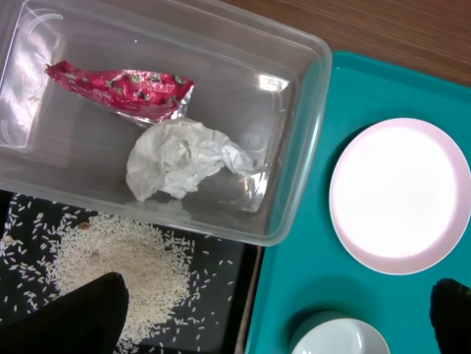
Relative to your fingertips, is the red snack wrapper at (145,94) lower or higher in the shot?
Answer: Higher.
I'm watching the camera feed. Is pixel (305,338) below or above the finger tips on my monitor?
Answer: Below.
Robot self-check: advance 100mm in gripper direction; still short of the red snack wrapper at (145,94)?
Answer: Yes.
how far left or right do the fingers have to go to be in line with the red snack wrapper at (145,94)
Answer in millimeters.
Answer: 139 left
